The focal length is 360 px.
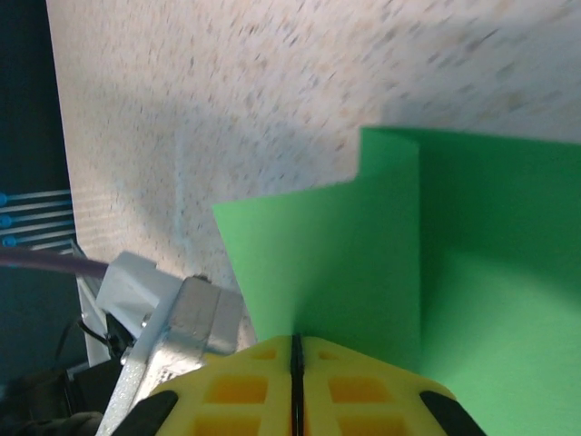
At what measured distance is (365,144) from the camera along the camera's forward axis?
0.136 meters

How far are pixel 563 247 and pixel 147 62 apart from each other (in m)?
0.283

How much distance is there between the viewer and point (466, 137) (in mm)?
108

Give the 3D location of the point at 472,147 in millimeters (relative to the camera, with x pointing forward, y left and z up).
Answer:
(106, -54, 22)

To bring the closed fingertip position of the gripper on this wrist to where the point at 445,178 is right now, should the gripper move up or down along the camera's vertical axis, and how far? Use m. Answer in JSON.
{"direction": "up", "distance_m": 0.048}

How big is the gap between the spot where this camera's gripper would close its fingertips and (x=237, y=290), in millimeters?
140

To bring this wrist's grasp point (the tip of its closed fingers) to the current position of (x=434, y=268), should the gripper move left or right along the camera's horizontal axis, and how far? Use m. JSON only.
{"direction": "right", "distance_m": 0.045}

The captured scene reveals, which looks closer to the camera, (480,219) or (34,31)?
(480,219)

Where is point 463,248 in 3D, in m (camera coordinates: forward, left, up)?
(0.108, -0.052, -0.008)

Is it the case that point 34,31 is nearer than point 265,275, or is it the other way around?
point 265,275

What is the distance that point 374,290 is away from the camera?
0.095 m

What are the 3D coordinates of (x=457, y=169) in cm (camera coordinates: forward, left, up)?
(10.7, -5.1, 1.6)

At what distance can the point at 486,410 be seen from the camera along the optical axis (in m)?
0.112

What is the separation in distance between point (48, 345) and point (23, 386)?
1.272 ft

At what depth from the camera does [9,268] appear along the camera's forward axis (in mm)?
577

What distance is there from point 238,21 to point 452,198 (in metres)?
0.141

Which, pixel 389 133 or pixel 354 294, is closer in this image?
pixel 354 294

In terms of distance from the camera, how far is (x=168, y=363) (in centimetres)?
10.6

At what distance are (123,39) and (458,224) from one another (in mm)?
308

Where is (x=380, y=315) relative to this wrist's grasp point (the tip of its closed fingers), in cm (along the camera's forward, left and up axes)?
(0.4, -2.3, 0.9)

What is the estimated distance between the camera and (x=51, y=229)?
595 mm

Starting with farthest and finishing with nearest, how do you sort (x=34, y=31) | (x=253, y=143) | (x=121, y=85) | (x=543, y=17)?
(x=34, y=31) > (x=121, y=85) > (x=253, y=143) > (x=543, y=17)

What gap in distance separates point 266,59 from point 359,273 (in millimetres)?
123

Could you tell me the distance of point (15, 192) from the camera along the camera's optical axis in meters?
0.543

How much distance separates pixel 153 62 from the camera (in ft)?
0.852

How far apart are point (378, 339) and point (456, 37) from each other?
92 millimetres

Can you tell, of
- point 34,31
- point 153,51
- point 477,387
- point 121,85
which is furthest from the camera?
point 34,31
